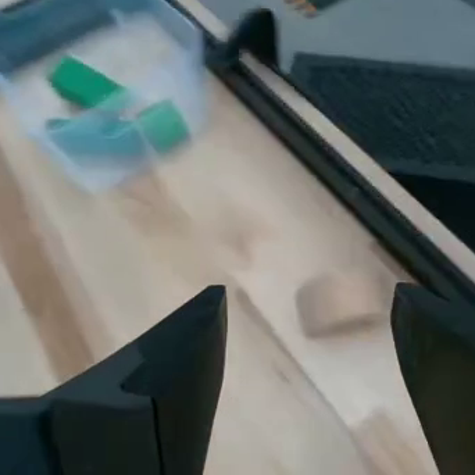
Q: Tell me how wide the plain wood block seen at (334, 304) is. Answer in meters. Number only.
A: 0.055
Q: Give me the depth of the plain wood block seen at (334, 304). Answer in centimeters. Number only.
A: 29.2
